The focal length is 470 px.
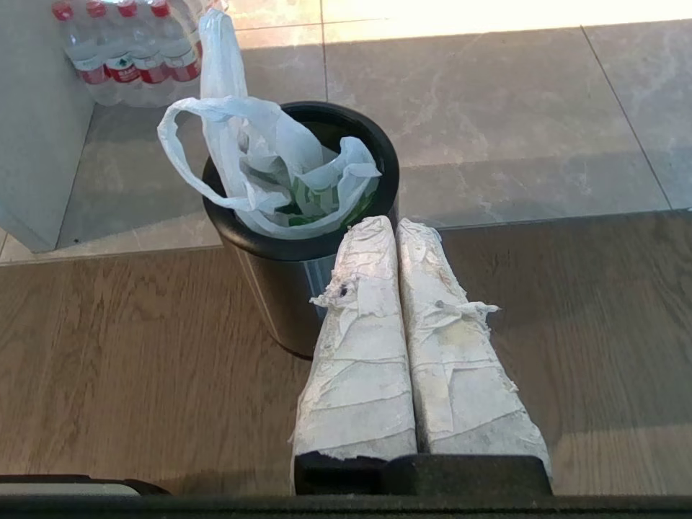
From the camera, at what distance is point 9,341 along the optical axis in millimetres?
780

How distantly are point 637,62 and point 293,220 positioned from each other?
99.7cm

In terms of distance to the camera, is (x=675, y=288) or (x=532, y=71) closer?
(x=675, y=288)

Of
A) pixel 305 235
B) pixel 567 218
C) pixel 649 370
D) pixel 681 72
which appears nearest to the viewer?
pixel 305 235

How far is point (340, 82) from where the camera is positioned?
41.31 inches

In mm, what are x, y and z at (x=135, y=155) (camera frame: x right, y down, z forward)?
(-434, -214, 968)

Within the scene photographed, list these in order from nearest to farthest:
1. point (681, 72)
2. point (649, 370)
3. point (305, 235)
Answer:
point (305, 235)
point (649, 370)
point (681, 72)

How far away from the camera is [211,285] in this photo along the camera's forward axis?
2.679ft

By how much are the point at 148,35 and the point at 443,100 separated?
60.6cm

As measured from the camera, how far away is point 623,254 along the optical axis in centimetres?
81.9

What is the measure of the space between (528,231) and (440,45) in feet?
1.731

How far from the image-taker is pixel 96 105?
103.8cm

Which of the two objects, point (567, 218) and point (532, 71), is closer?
point (567, 218)

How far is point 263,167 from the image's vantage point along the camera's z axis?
48.1 centimetres

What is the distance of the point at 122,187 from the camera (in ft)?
3.046

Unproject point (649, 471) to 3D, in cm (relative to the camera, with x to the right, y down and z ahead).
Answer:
(43.7, 30.6, 65.8)

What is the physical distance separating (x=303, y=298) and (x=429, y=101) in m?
0.641

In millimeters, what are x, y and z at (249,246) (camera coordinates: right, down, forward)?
(-98, -13, 475)

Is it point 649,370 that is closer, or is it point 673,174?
point 649,370

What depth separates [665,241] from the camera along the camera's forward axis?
82.7 centimetres

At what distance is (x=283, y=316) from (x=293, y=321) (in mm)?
15

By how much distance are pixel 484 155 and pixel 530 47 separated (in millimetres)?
359

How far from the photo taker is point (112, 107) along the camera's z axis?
1037mm
